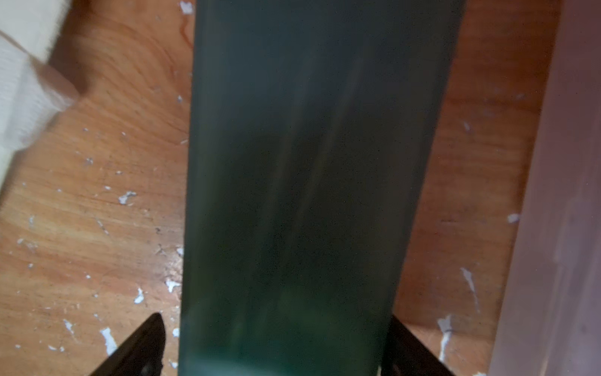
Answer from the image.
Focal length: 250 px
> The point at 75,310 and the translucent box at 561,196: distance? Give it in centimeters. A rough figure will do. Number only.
21
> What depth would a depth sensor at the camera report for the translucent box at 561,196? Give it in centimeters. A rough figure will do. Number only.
10
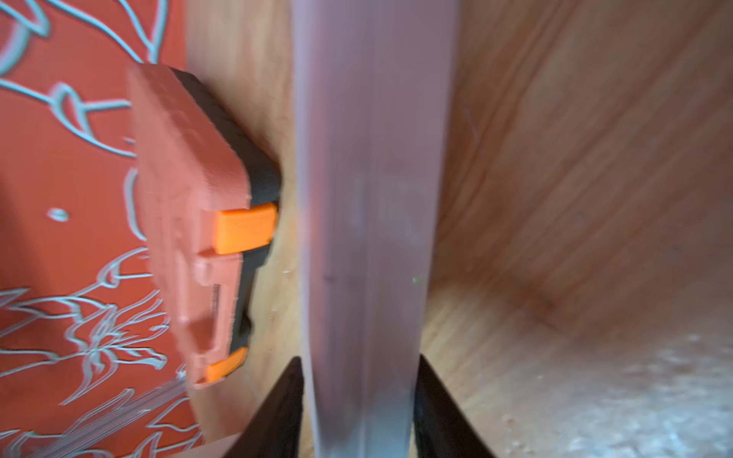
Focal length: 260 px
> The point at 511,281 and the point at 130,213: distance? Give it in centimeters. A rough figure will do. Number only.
50
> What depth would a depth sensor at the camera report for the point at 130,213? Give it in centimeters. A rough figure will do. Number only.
39
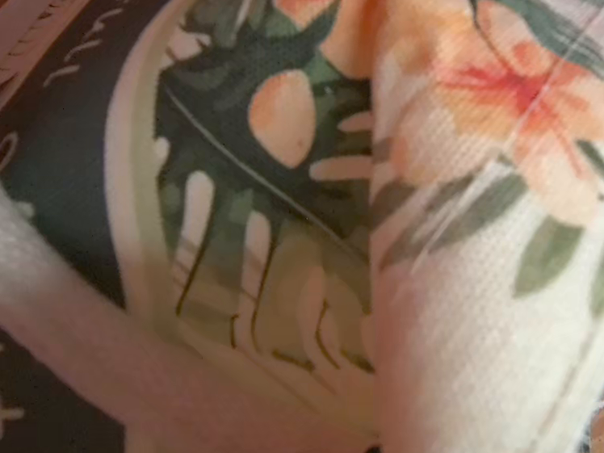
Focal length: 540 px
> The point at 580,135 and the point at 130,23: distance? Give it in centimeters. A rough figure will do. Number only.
12
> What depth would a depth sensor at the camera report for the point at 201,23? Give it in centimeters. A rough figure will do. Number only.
13
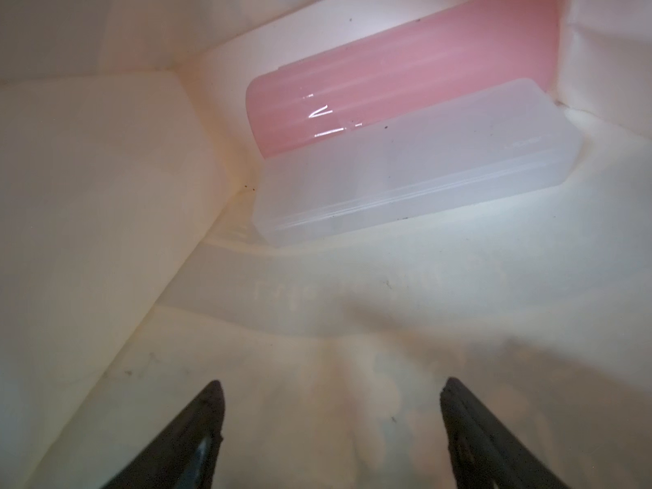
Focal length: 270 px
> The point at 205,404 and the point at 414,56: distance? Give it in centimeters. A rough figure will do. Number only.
26
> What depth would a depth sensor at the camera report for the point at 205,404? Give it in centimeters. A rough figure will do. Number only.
8
